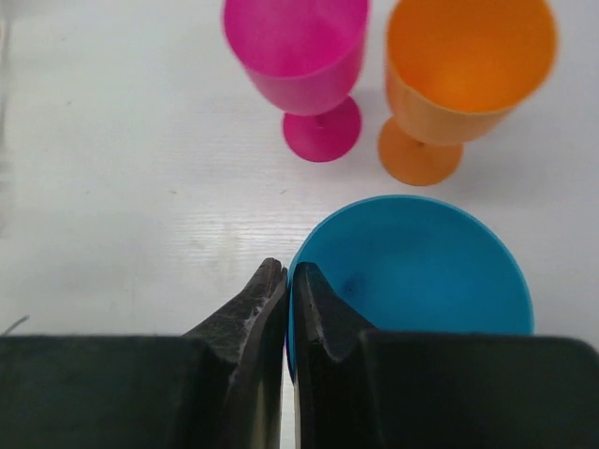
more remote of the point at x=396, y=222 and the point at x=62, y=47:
The point at x=62, y=47.
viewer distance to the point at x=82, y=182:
15.9 inches.
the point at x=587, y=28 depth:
14.3 inches.
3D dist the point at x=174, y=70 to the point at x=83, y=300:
9.7 inches.
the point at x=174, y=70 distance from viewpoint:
16.2 inches.
